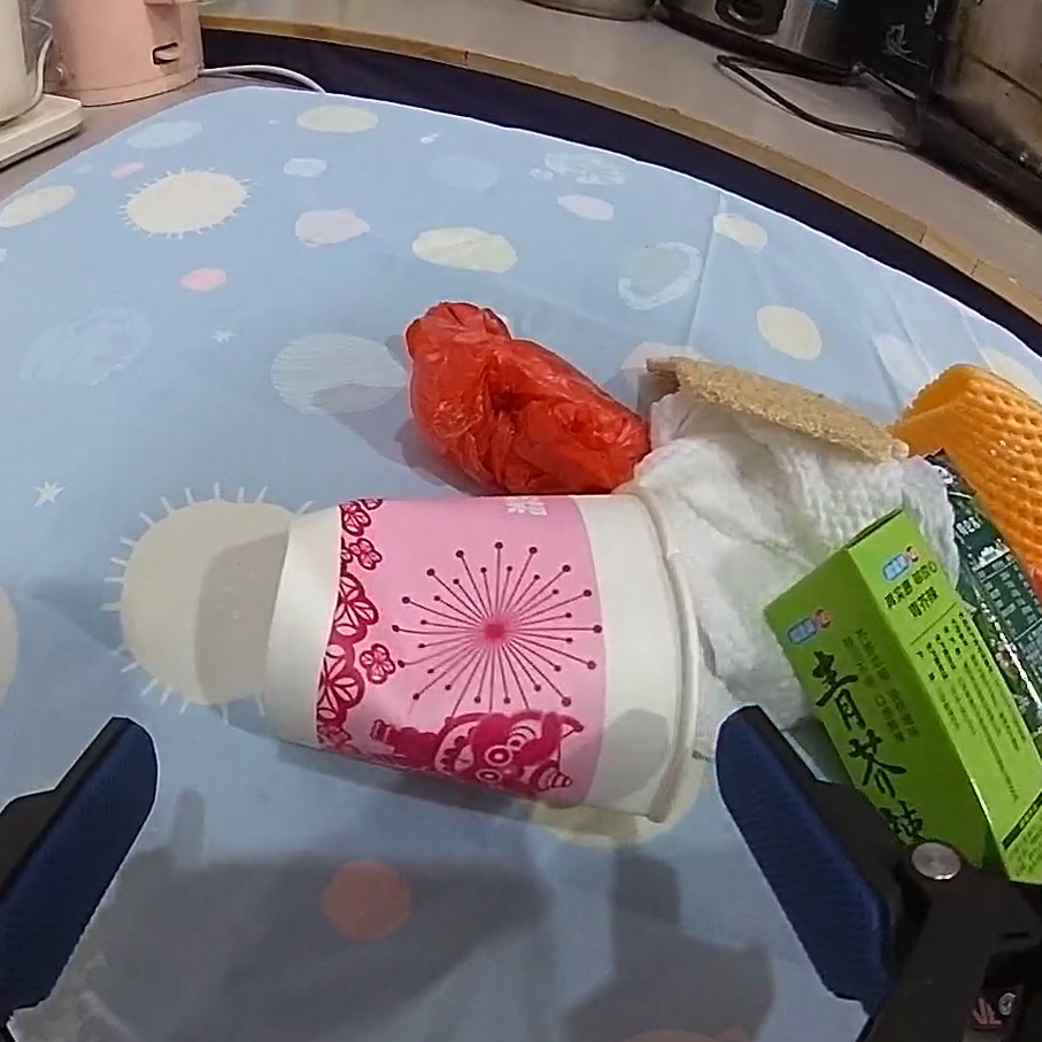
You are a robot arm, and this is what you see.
**Question:** open gripper how much for the pink paper cup?
A. 0.025 m
B. 0.037 m
C. 0.082 m
D. 0.055 m
**Answer:** C

**Question:** How much distance separates the camera from the pink paper cup?
A. 0.042 m
B. 0.133 m
C. 0.075 m
D. 0.024 m
**Answer:** B

